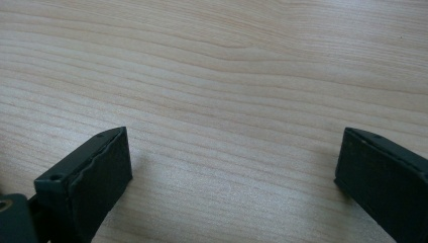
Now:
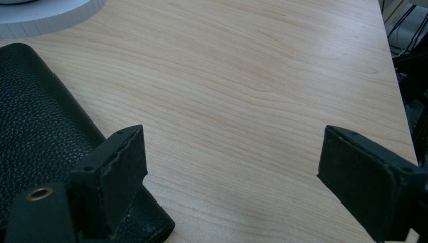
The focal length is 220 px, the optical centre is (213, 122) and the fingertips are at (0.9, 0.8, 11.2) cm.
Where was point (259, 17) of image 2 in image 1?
out of view
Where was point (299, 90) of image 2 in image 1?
[295, 37]
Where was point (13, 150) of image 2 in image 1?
out of view
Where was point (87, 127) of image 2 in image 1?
out of view
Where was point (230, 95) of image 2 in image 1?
[186, 61]
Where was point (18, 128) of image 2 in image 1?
out of view
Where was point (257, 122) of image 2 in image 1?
[228, 98]
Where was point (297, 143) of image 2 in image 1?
[292, 124]
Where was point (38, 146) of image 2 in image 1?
out of view
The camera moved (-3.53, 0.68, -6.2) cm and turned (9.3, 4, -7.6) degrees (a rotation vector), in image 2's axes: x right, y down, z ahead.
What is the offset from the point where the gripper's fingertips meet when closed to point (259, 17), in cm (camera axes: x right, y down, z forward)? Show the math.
Match in image 1: out of view, so can't triangulate
Depth: about 27.4 cm
Right of the camera: about 5.9 cm
Down from the camera: about -13.1 cm
Offset = (right, down, depth) - fingertips = (5.9, -13.1, 27.4) - (0.9, 0.8, 11.2) = (5.0, -13.9, 16.2) cm
If I closed now, would that point be between the fingertips? no
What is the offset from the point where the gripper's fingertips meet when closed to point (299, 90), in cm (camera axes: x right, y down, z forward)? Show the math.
Match in image 1: (295, 37)
Lens distortion: small
Corrected for the turn = (295, 37) rotated by (-9.3, -4, 7.6) degrees = (282, 87)
Disparity in x = 282 - 299 = -17 px
Pixels from centre = 282 - 213 = 69 px
Depth = (focal length * move right - pixels from centre * move ahead) / disparity = (220 * (-3.53) - 69 * (-6.2)) / (-17) = (-776.6 - (-427.8)) / (-17) = -348.8 / (-17) = 20.5 cm
Right of the camera = (x - centre x) * depth / focal length = (299 - 213) * 20.5 / 220 = 8.0 cm
Down from the camera = (y - centre y) * depth / focal length = (90 - 122) * 20.5 / 220 = -3.0 cm
Offset = (right, down, depth) - fingertips = (8.0, -3.0, 20.5) - (0.9, 0.8, 11.2) = (7.1, -3.8, 9.3) cm
If I closed now, would that point be between the fingertips? no
